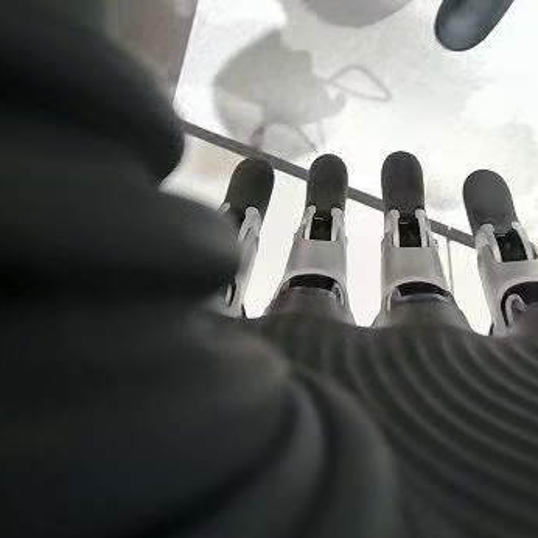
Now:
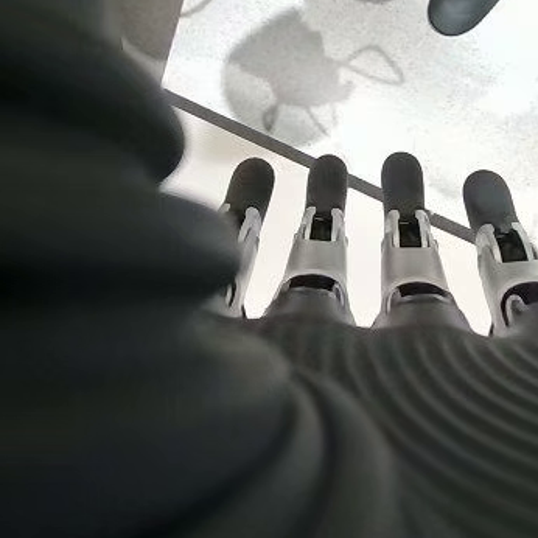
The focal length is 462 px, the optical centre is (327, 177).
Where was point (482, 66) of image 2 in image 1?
[488, 78]
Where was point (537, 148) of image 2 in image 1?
out of view
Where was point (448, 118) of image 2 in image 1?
[459, 133]
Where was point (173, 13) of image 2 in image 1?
[180, 42]
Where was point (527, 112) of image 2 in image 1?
out of view
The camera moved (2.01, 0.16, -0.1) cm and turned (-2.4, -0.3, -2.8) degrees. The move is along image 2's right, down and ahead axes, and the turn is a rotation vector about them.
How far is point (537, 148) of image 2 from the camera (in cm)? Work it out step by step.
In image 1: out of view, so can't triangulate
Estimated depth ≈ 56.2 cm
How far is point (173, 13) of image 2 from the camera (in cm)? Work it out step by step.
In image 1: (180, 42)
Lens distortion: small
With the camera's turn undone = (180, 42) rotated by (2.4, 0.3, 2.8) degrees = (188, 14)
Parallax in x = 188 - 173 = 15 px
Pixels from centre = 188 - 327 = -139 px
Depth = (focal length × move right - pixels from centre × move ahead) / parallax = (462 × 2.01 - (-139) × (-0.1)) / 15 = (928.62 - 13.9) / 15 = 914.72 / 15 = 61.0 cm
